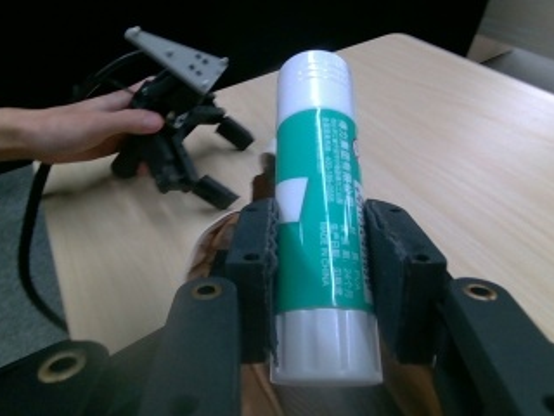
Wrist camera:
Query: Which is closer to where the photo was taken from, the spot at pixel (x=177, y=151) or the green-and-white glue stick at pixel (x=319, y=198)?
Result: The green-and-white glue stick at pixel (x=319, y=198)
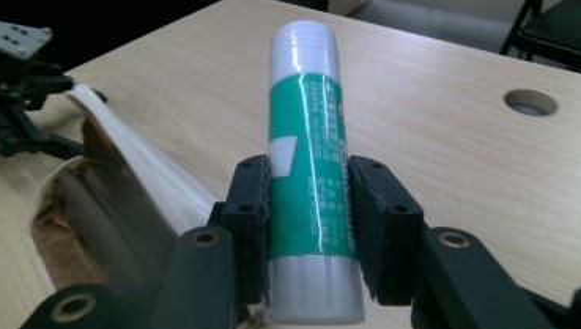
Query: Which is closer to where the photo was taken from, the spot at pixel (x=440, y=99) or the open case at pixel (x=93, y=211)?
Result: The open case at pixel (x=93, y=211)
